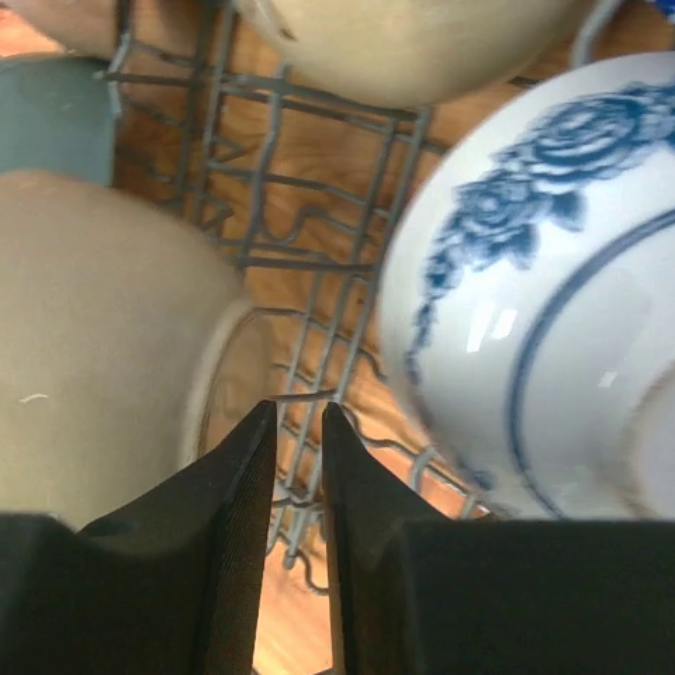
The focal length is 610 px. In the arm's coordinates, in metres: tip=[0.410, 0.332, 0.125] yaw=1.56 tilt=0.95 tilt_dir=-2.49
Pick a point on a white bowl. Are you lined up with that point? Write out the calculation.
White bowl: at (653, 296)
Spot straight below the gripper: (481, 353)
Error right in the picture ≈ 0.076 m
Error up in the picture ≈ 0.034 m
Picture right, in the arm's axes = (cos(yaw), sin(yaw)) = (cos(1.56), sin(1.56)) = (0.011, 1.000)
Picture up, in the arm's axes = (-sin(yaw), cos(yaw)) = (-1.000, 0.011)
Move = error right · picture right + error up · picture up = 0.076 · (0.011, 1.000) + 0.034 · (-1.000, 0.011) = (-0.033, 0.076) m
New position = tip + move = (0.410, 0.332) + (-0.033, 0.076) = (0.377, 0.408) m
Length of the move = √((-0.033)² + 0.076²) = 0.083 m
Lined up (within 0.02 m)? 0.083 ≥ 0.02, so no
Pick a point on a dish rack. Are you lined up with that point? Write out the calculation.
Dish rack: at (308, 246)
Spot straight below the gripper: (481, 353)
Error right in the picture ≈ -0.084 m
Error up in the picture ≈ 0.037 m
Picture right, in the arm's axes = (cos(yaw), sin(yaw)) = (cos(1.56), sin(1.56)) = (0.011, 1.000)
Picture up, in the arm's axes = (-sin(yaw), cos(yaw)) = (-1.000, 0.011)
Move = error right · picture right + error up · picture up = -0.084 · (0.011, 1.000) + 0.037 · (-1.000, 0.011) = (-0.038, -0.084) m
New position = tip + move = (0.410, 0.332) + (-0.038, -0.084) = (0.372, 0.248) m
Length of the move = √((-0.038)² + (-0.084)²) = 0.092 m
Lined up (within 0.02 m)? 0.092 ≥ 0.02, so no
